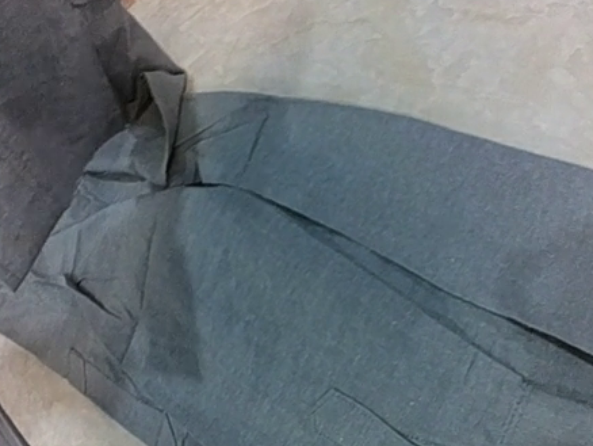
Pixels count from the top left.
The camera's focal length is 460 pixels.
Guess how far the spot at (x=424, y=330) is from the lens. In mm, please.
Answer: Close to 225 mm.
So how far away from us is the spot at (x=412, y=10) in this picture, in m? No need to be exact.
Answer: 0.31 m, roughly.
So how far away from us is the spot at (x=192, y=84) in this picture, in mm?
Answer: Around 394 mm.
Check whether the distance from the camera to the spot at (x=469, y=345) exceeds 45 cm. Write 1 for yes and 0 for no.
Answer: 0
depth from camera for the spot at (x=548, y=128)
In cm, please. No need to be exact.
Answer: Maybe 23 cm.
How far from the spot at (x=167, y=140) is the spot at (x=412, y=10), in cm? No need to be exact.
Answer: My estimate is 21 cm.
